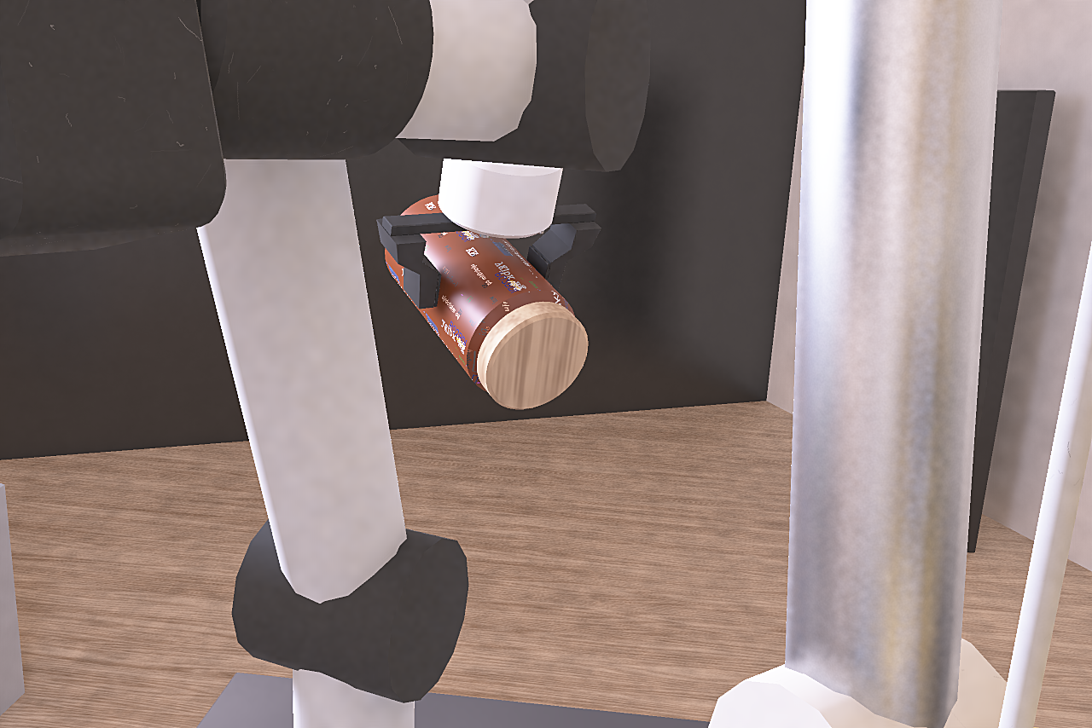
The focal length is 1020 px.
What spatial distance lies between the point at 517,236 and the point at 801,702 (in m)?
0.283

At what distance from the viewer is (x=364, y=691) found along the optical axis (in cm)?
34.1

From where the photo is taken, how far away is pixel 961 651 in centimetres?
39.2

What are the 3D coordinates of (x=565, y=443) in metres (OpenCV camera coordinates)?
(0.069, 0.288, 3.662)

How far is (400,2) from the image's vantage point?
20.8cm

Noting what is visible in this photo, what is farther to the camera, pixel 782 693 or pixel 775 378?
pixel 775 378

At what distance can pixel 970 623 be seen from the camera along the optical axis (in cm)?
253.0

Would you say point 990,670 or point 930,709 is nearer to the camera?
point 930,709

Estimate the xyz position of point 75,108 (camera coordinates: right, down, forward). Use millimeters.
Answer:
(-69, -38, 150)

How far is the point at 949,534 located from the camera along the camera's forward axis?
1.141 ft

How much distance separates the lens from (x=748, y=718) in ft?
1.239

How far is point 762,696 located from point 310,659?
0.533 ft

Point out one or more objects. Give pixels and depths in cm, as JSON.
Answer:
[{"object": "jar", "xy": [499, 316], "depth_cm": 53.1}]

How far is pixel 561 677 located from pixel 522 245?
187.6 centimetres

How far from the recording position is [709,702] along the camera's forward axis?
2.144 meters

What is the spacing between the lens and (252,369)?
11.25 inches

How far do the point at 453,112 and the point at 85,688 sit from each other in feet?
7.157

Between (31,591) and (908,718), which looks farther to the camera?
(31,591)
